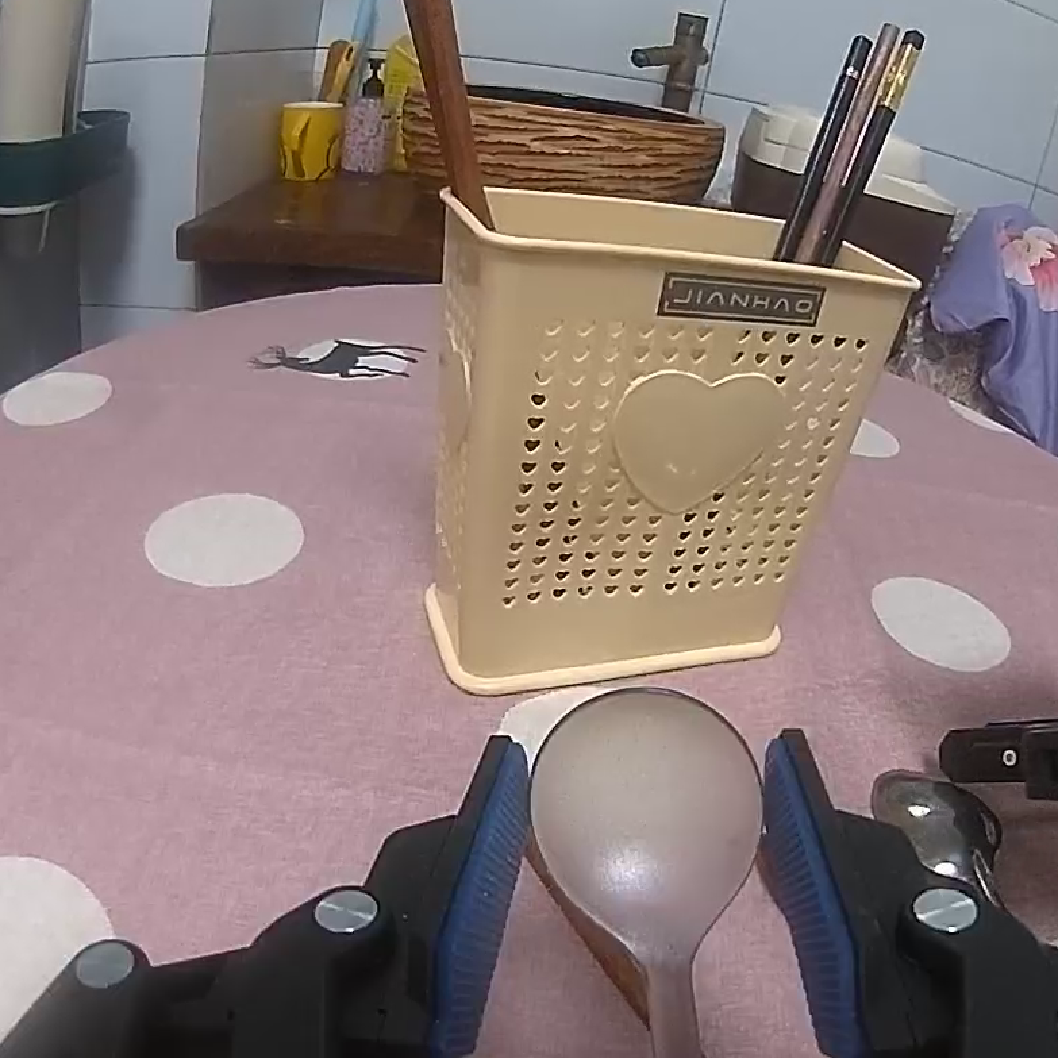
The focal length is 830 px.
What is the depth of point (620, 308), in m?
0.212
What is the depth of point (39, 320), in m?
0.714
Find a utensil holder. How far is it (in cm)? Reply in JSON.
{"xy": [649, 395], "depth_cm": 23.1}
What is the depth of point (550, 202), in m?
0.253
